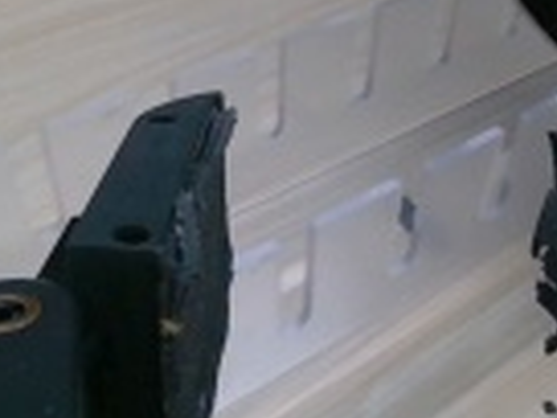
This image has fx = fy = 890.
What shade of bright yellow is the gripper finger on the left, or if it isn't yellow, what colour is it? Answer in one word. Black
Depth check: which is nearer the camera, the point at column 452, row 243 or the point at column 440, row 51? the point at column 452, row 243
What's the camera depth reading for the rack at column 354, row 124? around 0.313 meters
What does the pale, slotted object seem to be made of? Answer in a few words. Clear or translucent plastic
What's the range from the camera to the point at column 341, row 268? around 0.238 meters
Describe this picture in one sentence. A dark gripper finger is seen close up on the left, in front of a clear or whitish slotted object lying on a pale wood-look surface, with part of another dark finger at the right edge.
